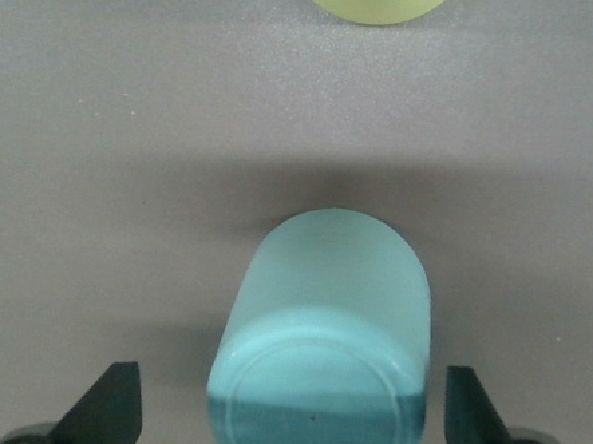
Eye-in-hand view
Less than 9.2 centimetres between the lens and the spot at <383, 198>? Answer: No.
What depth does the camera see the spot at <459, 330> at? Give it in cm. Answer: 20.7 centimetres.
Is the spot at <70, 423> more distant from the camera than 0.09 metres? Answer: Yes.
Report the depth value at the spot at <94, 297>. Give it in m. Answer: 0.226 metres.
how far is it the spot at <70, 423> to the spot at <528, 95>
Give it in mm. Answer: 176 millimetres.
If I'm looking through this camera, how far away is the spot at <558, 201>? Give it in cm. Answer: 19.1 centimetres.
